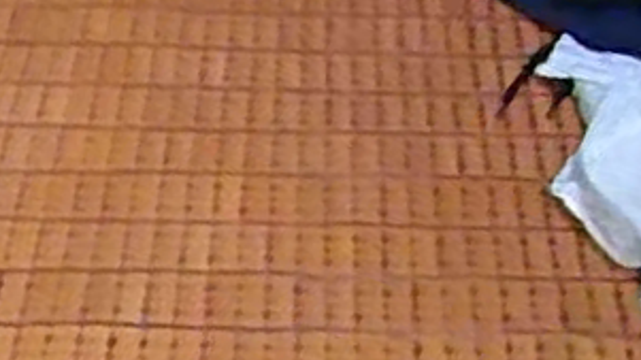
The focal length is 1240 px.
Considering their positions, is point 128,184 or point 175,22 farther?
point 175,22

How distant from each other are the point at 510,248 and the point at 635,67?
147 millimetres

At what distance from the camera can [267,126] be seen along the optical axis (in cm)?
68.1

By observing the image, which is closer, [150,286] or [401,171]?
[150,286]

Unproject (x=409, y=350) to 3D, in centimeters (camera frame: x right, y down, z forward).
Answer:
(4.2, 7.9, 58.3)

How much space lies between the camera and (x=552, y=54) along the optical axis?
2.351 ft

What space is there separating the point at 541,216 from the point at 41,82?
285mm

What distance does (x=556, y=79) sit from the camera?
2.310 ft

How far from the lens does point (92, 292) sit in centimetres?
59.1

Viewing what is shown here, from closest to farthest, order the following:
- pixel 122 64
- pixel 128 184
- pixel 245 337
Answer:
pixel 245 337 → pixel 128 184 → pixel 122 64

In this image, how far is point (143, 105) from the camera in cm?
69.0

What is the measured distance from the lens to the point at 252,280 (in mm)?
604

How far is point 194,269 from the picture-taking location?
0.604m

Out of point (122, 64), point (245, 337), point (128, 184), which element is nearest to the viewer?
point (245, 337)

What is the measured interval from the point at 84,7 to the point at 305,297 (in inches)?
9.81

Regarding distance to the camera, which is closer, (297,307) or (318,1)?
(297,307)

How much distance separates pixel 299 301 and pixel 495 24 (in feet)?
0.793

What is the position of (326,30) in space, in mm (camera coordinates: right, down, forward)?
(4, -89, 742)

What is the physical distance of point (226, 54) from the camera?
0.720 m

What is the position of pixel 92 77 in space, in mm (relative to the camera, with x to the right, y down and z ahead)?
(-129, -58, 701)

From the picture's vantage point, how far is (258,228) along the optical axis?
0.629 meters

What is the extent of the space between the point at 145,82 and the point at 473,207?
20.0cm

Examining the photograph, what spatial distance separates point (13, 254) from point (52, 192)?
1.74 inches
